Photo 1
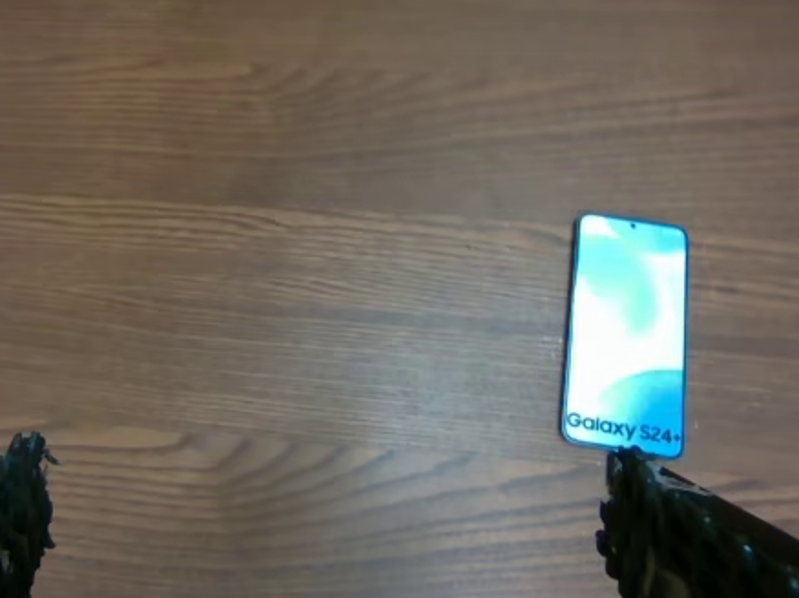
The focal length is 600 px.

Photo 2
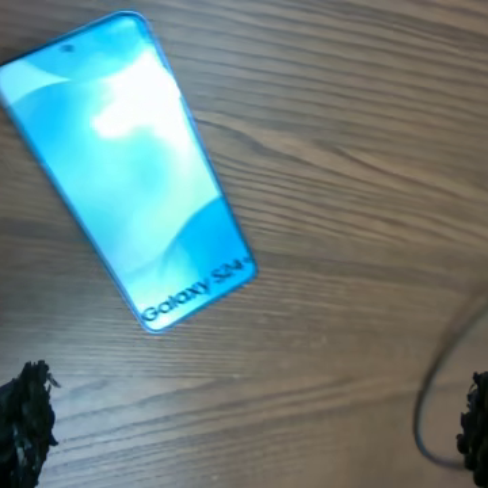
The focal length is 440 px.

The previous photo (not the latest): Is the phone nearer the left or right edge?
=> Right
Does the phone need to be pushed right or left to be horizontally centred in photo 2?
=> Right
